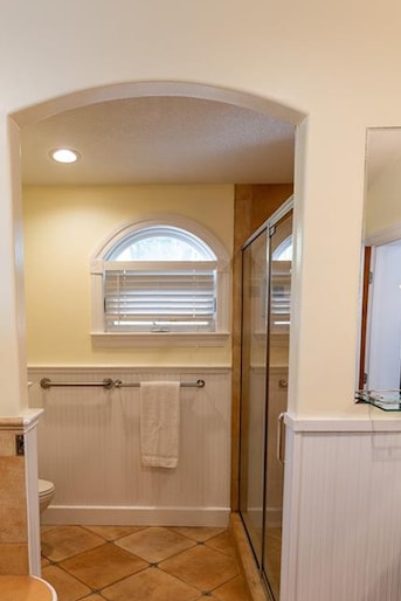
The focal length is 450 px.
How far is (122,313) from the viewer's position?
2909mm

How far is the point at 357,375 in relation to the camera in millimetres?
1442

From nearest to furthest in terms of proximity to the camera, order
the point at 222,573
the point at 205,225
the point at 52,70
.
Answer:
1. the point at 52,70
2. the point at 222,573
3. the point at 205,225

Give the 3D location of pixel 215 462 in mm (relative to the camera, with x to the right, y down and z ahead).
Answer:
(95, 1070, 2843)

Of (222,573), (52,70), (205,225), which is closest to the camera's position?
(52,70)

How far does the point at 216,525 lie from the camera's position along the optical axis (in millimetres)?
2811

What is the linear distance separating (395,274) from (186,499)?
6.67 ft

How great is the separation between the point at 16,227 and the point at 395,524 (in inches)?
60.2

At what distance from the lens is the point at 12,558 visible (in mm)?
1249

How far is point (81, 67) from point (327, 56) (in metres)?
0.71

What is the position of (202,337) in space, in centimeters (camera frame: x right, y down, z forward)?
(0, 26, 290)

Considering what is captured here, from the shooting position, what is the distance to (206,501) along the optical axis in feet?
9.26

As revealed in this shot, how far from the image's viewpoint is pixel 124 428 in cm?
282

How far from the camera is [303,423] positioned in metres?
1.41

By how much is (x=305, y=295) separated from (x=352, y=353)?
0.23 meters

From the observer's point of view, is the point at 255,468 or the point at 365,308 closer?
the point at 365,308

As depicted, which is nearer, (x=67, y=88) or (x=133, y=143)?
(x=67, y=88)

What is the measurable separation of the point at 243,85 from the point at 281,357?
1027 millimetres

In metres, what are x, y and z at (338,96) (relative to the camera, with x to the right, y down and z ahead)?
(0.39, -0.57, 1.49)

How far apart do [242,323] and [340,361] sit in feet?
4.66

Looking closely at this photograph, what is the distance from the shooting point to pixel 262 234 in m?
2.44

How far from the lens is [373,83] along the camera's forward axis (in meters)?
1.50

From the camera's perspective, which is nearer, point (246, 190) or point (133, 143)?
point (133, 143)
